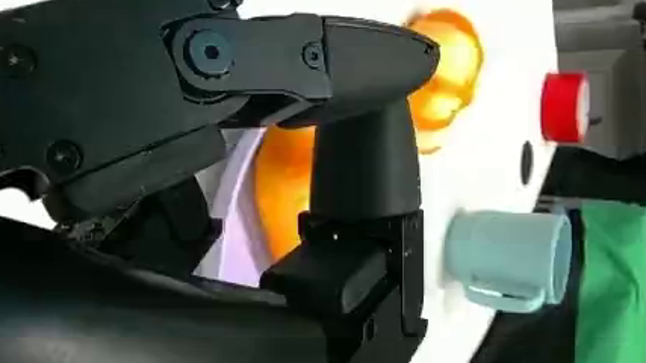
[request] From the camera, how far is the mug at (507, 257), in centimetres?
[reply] 49.6cm
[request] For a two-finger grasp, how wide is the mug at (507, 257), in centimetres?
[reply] 11.3cm
